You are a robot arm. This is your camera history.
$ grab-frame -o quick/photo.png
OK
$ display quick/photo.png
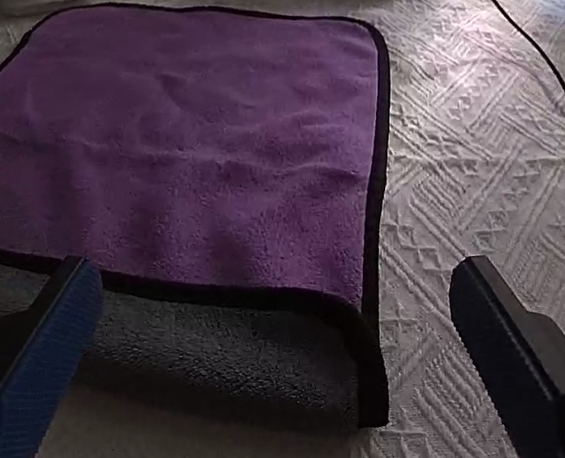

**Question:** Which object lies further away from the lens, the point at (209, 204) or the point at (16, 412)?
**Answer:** point at (209, 204)

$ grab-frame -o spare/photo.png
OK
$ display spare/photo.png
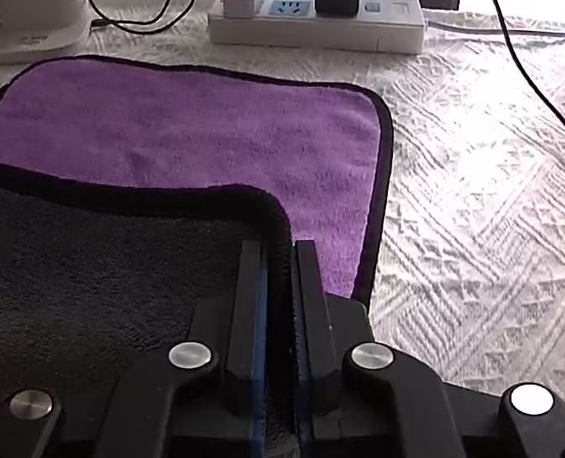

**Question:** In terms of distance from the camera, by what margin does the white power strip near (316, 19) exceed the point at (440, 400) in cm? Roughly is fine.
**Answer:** 33

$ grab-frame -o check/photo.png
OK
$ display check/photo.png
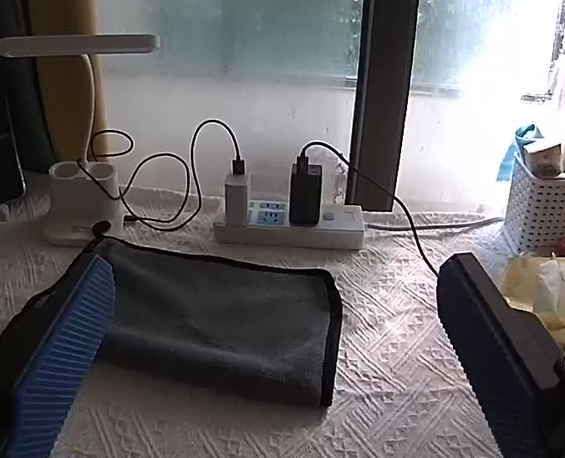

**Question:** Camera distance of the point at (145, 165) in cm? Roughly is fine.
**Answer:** 86

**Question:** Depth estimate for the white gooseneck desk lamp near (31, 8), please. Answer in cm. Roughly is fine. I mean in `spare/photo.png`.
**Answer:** 41

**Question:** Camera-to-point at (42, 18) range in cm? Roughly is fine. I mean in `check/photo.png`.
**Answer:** 58

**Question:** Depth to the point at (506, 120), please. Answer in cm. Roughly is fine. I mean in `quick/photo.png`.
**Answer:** 32

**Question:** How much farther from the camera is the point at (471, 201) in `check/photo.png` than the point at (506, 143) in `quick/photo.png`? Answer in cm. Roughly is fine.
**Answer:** 54

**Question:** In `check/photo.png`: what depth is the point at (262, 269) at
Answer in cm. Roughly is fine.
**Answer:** 59

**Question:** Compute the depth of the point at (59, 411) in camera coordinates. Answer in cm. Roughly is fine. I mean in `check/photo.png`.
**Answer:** 9

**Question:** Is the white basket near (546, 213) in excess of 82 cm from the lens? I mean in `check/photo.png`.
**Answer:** No

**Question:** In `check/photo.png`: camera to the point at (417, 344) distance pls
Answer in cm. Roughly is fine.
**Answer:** 50

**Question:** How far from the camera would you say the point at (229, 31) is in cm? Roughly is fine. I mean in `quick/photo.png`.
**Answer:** 39

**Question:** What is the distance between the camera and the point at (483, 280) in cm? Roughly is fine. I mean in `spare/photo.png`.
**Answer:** 25

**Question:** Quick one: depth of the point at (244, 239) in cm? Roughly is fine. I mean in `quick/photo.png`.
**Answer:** 25

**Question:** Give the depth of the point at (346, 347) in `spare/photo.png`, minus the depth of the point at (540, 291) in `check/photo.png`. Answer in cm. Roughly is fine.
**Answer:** -36

